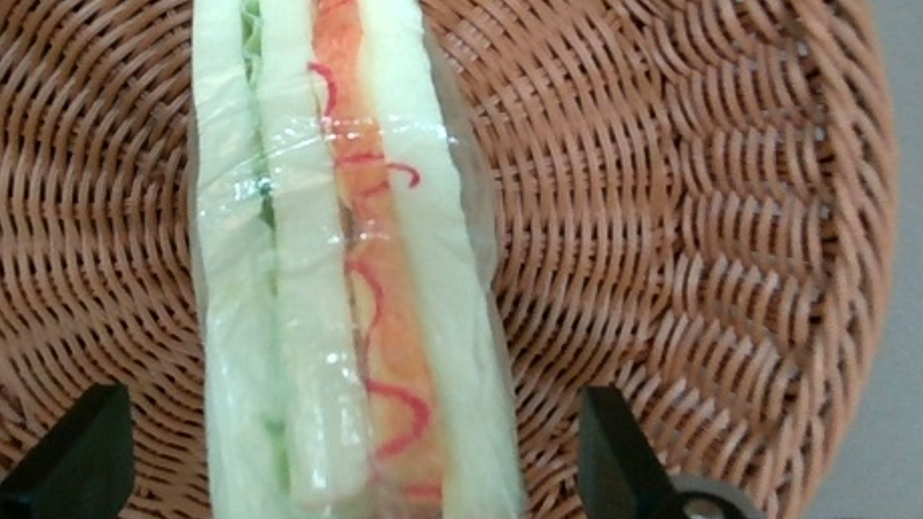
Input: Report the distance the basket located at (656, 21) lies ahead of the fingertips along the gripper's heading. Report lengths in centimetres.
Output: Roughly 6.2 centimetres
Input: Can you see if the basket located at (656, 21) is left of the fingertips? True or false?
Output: False
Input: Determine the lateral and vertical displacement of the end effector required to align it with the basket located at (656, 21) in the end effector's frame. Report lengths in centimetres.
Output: 7.7 centimetres right and 7.9 centimetres up
